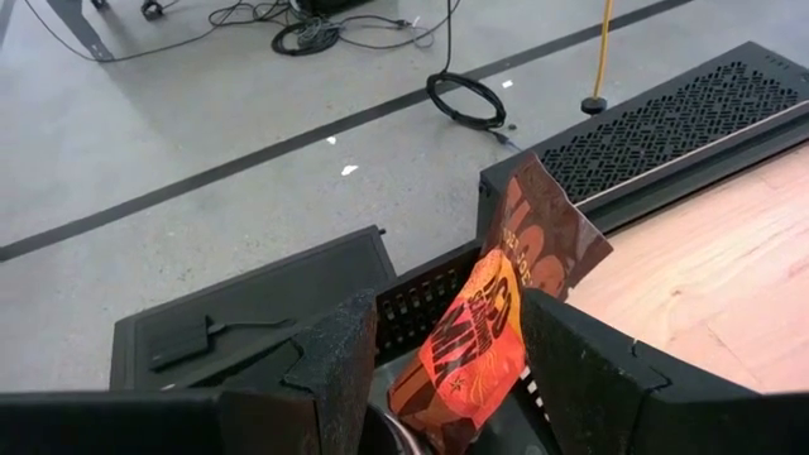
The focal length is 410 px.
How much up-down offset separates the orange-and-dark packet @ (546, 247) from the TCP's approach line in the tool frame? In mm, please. Up 6 mm.
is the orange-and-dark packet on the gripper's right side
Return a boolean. True
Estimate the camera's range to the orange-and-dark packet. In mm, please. 132 mm.
